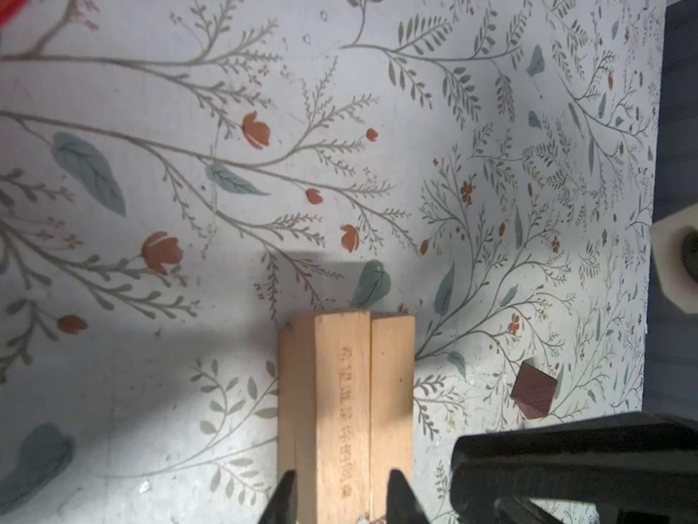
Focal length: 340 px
The plain tan plank @ [392, 328] sits on which side of the fingers, left or right?

Pretty sure it's right.

Robot self-check: advance 9 cm in gripper direction; still short of the plain tan plank @ [392, 328]?

No.

My camera shows the plain tan plank @ [392, 328]; should I move up or down in this frame to point straight at it?

I'd say up.

